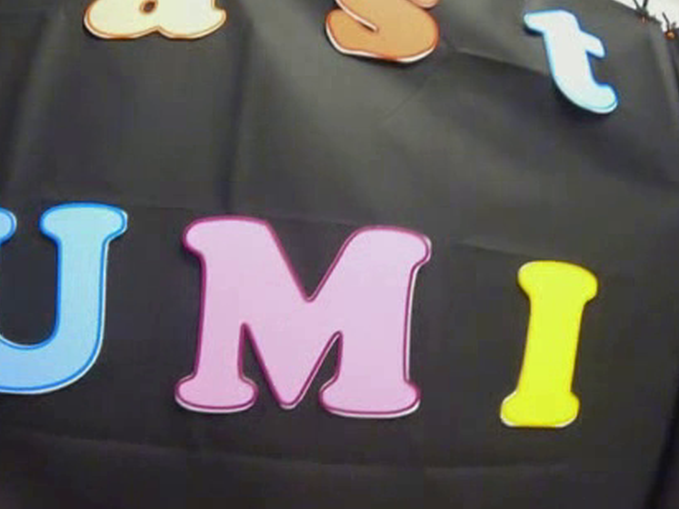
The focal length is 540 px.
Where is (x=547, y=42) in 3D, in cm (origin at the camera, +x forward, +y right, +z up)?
(101.5, 44.7, 53.7)

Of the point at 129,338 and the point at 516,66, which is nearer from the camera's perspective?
the point at 129,338

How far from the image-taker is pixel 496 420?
0.819 m

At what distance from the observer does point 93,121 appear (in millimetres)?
802

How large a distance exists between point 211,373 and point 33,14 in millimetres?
846

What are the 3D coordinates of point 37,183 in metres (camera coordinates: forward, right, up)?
(0.764, -0.472, 0.150)

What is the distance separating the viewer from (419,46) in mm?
946

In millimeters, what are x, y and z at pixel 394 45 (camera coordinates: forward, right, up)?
(937, 110, 451)

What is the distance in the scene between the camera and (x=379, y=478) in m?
0.763

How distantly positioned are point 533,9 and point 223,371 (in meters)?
1.058

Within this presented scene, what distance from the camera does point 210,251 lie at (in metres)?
0.784

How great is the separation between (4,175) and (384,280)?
645mm

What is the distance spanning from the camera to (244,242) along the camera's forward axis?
31.35 inches

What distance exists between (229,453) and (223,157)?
52.3 cm

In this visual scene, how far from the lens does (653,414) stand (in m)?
0.885

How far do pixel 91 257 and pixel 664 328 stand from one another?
1.040 m

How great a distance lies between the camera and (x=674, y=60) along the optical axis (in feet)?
3.571

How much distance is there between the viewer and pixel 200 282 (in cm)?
77.8

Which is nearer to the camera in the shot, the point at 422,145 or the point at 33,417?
the point at 33,417

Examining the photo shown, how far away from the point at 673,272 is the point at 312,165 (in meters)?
0.748

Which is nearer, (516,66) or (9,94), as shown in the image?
(9,94)
